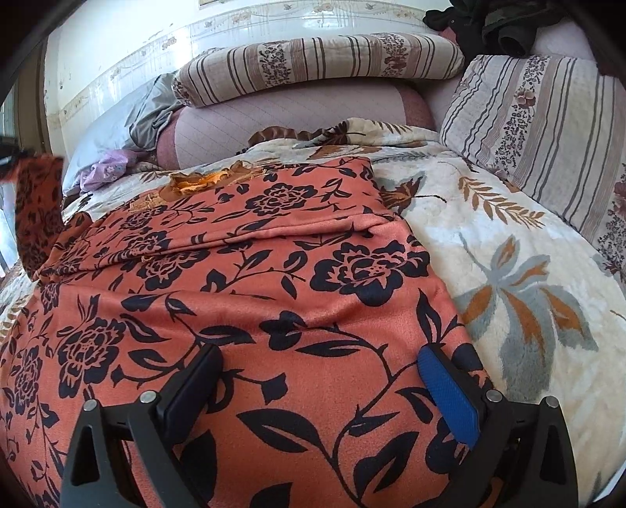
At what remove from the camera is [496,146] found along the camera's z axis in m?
0.311

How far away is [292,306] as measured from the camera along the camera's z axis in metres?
0.127

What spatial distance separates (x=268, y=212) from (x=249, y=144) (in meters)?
0.408

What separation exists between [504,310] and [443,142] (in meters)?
0.501

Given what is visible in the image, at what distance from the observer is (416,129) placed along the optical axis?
47.5 centimetres

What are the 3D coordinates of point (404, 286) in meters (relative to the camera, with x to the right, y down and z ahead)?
(0.047, 0.007, 0.124)

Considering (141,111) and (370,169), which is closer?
(370,169)

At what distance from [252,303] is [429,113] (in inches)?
27.63

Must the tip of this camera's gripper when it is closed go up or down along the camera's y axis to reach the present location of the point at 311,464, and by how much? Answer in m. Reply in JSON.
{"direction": "down", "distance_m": 0.035}

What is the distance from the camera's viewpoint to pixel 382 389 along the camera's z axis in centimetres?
9.2

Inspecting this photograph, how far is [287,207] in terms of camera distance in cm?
22.9

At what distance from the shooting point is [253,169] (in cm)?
33.3

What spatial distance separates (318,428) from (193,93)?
679 mm

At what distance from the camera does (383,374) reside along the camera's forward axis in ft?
0.320

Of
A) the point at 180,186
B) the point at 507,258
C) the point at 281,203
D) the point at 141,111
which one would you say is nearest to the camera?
the point at 507,258

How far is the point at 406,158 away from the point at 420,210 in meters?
0.221

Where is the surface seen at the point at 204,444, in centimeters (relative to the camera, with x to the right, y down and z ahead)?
(-4.6, 7.1, 7.3)

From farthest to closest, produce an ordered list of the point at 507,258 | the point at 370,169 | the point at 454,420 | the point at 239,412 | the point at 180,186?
the point at 180,186 → the point at 370,169 → the point at 507,258 → the point at 239,412 → the point at 454,420

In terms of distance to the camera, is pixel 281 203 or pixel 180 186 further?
pixel 180 186

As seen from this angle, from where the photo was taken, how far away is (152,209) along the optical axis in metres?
0.275

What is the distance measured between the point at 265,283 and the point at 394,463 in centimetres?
12.3

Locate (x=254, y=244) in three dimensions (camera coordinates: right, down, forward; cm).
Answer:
(-5.0, -2.3, 18.7)

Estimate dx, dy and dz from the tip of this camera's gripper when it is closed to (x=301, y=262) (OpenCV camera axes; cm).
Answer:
(-1.2, -4.4, 3.6)

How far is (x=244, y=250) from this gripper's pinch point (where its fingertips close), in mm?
96

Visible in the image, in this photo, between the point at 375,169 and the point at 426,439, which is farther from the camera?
the point at 375,169

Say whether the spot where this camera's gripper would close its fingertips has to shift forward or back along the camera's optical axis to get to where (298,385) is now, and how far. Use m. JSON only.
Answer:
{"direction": "back", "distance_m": 0.033}

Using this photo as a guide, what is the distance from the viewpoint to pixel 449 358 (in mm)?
95
